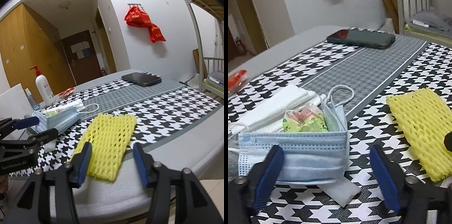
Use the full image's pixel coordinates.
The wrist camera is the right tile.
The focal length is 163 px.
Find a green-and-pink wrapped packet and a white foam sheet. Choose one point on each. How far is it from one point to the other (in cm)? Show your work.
Green-and-pink wrapped packet: pixel (306, 119), depth ≈ 15.9 cm
White foam sheet: pixel (343, 190), depth ≈ 12.2 cm
Difference across the image ≈ 6.6 cm
Depth difference = 15.9 - 12.2 = 3.7 cm
Distance = √(difference across the image² + depth difference²) = √(6.6² + 3.7²) = 7.6 cm
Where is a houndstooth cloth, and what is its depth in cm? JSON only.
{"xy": [314, 217], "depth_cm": 11.5}
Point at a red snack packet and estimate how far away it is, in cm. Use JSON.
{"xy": [232, 83], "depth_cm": 30.5}
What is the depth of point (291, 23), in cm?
122.6
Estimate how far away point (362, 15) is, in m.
1.66
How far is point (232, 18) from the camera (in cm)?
279.1
